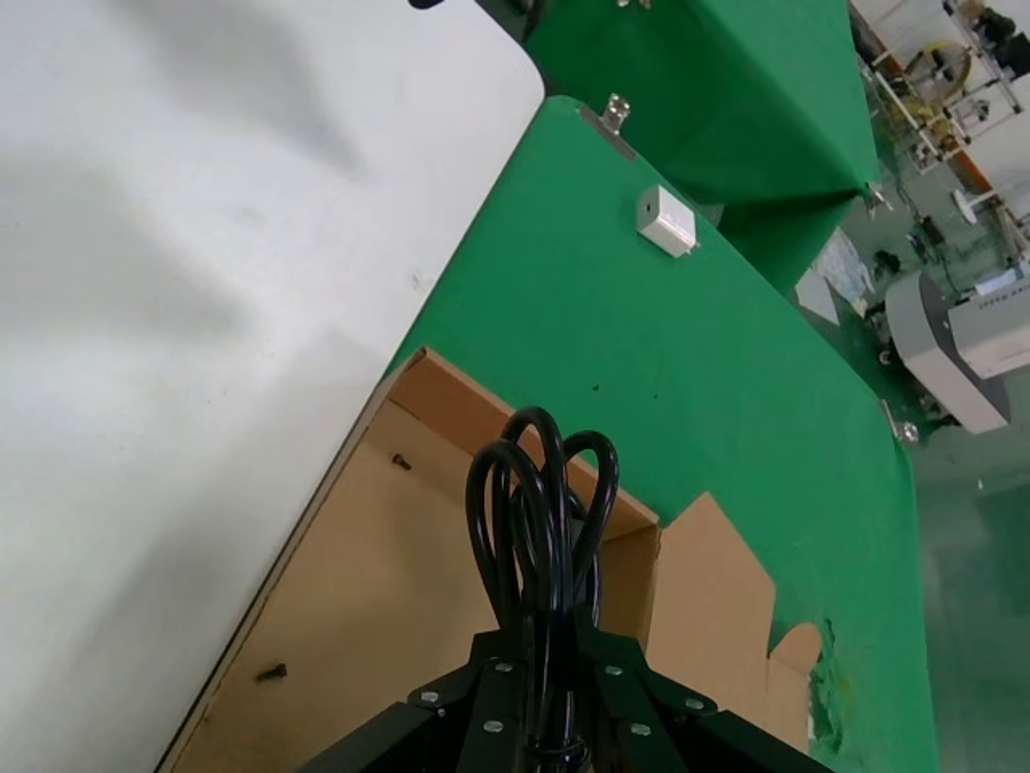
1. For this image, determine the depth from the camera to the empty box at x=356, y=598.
29.6 centimeters.
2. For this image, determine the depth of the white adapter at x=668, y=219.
57.0 centimeters.
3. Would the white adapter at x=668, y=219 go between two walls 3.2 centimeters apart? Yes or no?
No.
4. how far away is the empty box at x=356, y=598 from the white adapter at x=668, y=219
42.8 centimeters.
